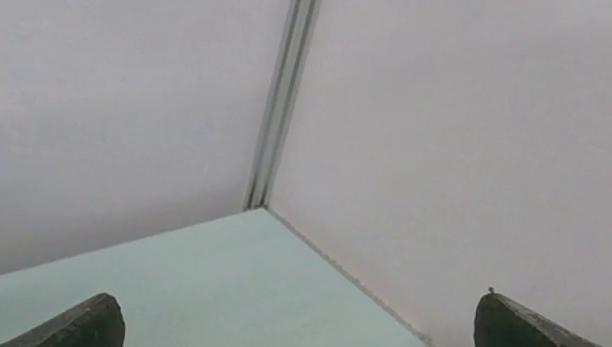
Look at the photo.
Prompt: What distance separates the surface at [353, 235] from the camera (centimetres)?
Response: Approximately 92.5 centimetres.

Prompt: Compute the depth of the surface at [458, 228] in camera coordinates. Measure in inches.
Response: Roughly 31.2 inches from the viewpoint.

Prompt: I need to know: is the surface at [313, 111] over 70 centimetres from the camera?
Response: yes

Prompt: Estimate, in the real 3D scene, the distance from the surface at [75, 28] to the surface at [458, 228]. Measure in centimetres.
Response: roughly 52.8 centimetres

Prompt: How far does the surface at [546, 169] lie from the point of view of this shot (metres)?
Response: I'd say 0.701 metres.

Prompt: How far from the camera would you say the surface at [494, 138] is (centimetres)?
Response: Its depth is about 74.1 centimetres.

